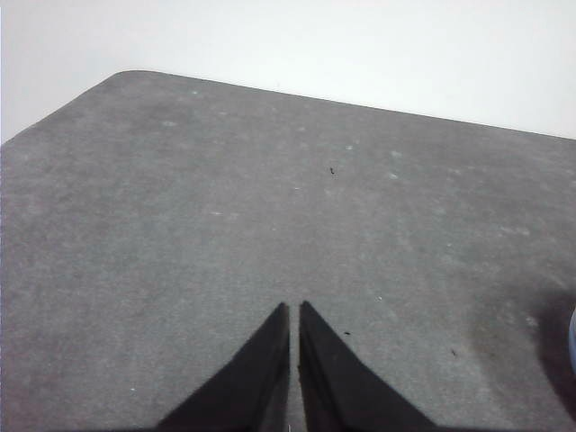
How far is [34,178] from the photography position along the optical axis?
1.230ft

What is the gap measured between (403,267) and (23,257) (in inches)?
11.46

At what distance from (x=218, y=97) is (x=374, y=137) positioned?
25.3cm

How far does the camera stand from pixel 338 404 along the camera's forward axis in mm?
72

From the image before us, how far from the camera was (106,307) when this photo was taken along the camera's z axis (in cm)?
26.4

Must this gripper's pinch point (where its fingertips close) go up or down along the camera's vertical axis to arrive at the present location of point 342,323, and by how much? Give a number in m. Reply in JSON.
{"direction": "down", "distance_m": 0.045}

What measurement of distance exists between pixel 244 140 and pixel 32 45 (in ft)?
1.43

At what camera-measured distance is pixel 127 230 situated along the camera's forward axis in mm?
333

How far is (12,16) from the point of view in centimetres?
64.5

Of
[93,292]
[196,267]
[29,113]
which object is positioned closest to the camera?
[93,292]

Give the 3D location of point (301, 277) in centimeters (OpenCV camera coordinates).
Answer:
(0.5, 4.8, 31.8)

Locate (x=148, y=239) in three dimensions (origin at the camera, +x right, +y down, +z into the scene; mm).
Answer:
(-117, 19, 327)

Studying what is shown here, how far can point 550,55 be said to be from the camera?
0.68m

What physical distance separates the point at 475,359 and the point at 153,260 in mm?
239

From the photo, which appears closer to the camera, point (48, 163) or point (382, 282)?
point (382, 282)

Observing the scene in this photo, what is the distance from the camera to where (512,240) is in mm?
416

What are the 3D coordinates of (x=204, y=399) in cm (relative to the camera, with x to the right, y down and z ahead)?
(-1.6, 3.3, 7.5)

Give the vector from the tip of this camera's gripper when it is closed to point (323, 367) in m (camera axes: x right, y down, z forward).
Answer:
(0.005, 0.001, -0.039)

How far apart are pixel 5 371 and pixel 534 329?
348 mm

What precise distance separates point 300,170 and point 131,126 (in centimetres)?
21.6

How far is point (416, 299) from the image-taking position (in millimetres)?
318

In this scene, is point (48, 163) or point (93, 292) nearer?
point (93, 292)

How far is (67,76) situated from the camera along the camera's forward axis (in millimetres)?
701

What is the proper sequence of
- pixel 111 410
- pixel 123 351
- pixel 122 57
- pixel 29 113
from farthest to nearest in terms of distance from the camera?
pixel 29 113 → pixel 122 57 → pixel 123 351 → pixel 111 410

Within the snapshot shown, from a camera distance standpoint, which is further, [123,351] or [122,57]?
[122,57]

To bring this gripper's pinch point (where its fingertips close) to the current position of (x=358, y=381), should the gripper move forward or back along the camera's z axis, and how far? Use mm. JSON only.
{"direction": "back", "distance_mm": 44}

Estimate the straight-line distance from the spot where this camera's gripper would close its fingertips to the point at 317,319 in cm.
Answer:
1.5
